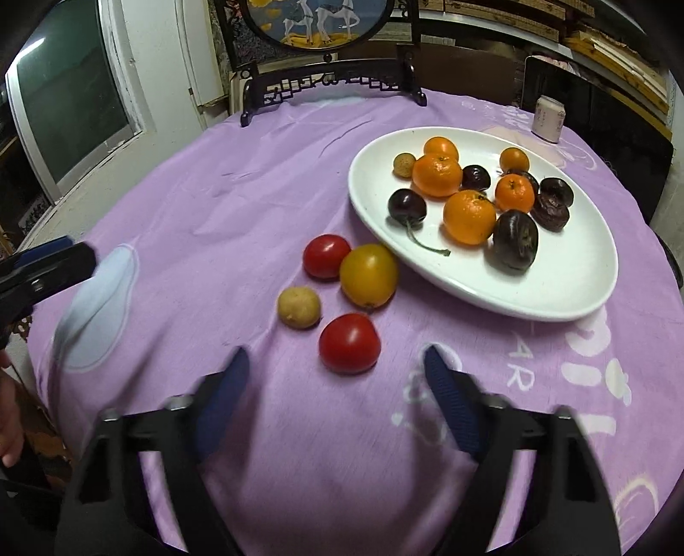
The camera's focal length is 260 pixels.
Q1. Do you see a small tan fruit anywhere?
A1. yes

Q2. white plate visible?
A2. yes

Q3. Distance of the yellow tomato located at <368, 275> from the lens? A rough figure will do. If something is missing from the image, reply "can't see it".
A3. 14 centimetres

